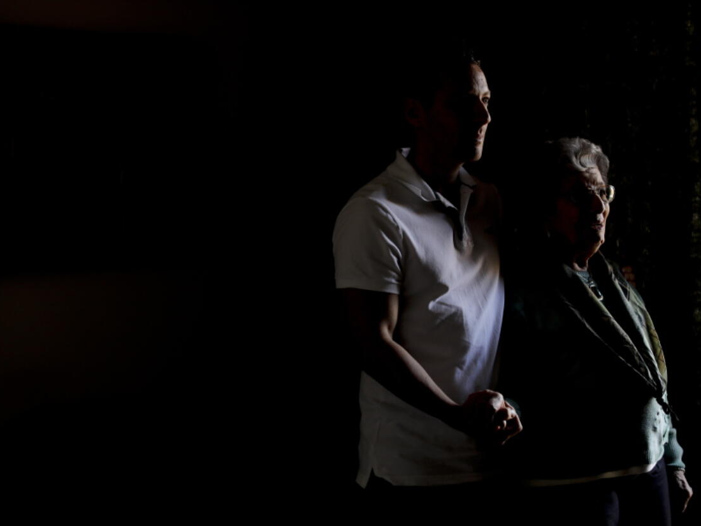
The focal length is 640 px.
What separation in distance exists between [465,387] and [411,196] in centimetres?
47

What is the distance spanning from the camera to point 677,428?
191 cm

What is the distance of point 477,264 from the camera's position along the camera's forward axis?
1.54 metres

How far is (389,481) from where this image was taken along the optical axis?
1473 mm

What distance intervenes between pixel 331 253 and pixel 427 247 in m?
0.65

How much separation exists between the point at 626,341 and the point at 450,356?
42 centimetres

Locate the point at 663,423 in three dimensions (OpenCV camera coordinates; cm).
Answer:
(77, 40, 155)

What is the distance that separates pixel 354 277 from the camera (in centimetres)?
143

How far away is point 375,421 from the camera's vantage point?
1538mm

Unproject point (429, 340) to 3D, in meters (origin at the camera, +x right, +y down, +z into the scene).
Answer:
(0.19, 0.18, 1.48)

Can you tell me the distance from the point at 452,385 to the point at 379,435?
0.70 ft

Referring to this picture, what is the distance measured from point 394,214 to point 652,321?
848mm

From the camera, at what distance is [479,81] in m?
1.55

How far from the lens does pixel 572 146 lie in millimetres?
1604

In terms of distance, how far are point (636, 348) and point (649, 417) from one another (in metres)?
0.16

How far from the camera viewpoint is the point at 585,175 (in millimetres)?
1553

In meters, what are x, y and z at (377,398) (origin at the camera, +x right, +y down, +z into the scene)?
(0.07, 0.33, 1.55)

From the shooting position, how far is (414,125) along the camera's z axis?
162 centimetres
